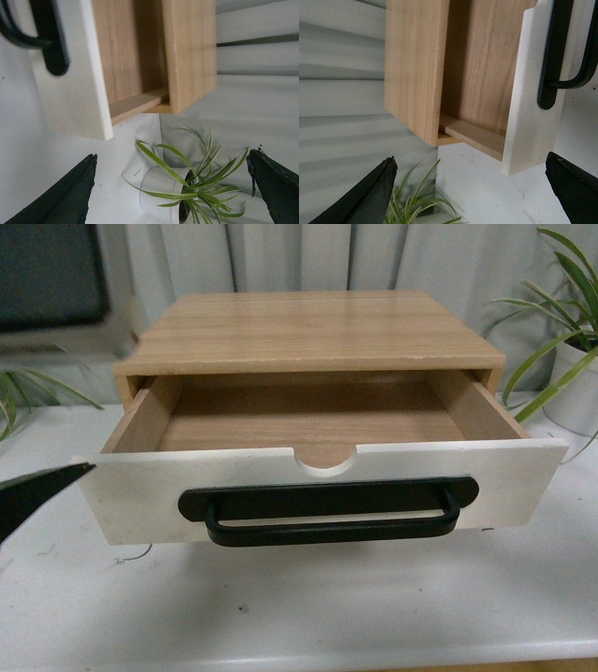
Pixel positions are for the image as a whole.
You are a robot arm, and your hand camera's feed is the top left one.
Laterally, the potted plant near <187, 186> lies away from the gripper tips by 4 inches to the right.
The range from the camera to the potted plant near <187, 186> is 19 inches.
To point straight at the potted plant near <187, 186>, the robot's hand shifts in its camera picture down.
